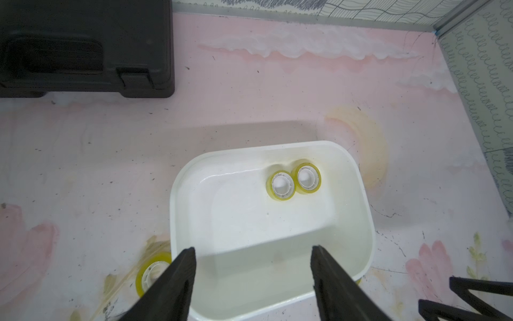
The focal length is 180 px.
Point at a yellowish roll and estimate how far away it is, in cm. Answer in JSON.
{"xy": [305, 173], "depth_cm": 29.6}
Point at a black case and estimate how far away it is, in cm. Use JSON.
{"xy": [73, 45], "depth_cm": 21.3}
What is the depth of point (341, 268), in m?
0.076
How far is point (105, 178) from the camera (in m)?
0.236
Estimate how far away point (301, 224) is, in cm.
27.6
